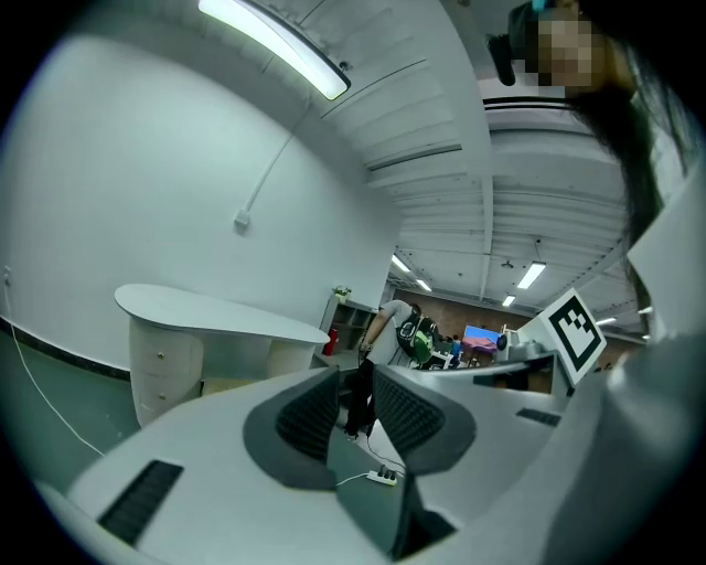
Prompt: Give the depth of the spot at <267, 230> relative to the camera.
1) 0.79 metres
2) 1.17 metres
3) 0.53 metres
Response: 2

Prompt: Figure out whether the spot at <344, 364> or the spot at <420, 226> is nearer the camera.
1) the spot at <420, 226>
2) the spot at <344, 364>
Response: 2

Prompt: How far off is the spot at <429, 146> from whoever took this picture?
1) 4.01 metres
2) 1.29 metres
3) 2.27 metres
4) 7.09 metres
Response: 2

